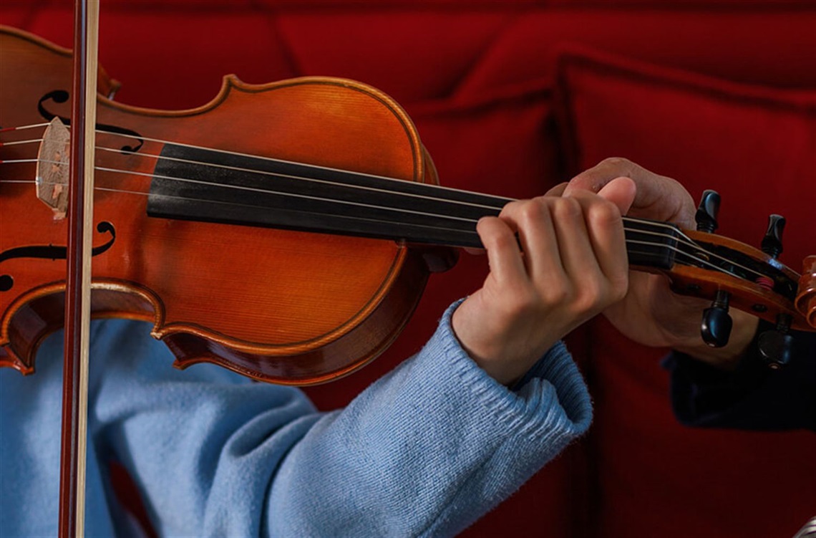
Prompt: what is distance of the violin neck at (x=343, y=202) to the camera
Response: 0.545 m

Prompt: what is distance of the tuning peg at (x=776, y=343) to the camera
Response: 0.517 m

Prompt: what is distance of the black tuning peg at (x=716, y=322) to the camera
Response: 0.513 m

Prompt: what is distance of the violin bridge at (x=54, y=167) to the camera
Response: 0.589 m

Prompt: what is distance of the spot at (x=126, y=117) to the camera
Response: 0.626 m

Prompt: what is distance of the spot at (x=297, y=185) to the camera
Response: 0.553 m

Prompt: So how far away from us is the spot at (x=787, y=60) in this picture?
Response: 0.708 m

